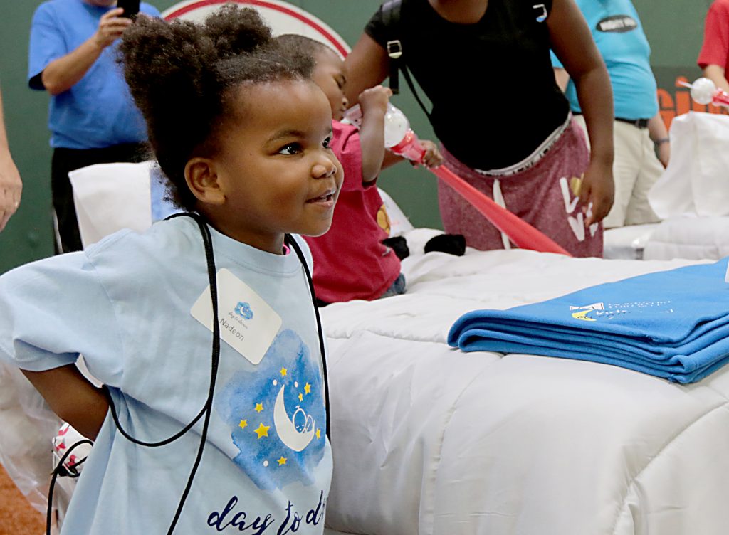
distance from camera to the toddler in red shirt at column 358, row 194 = 7.8 feet
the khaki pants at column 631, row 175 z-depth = 12.9 feet
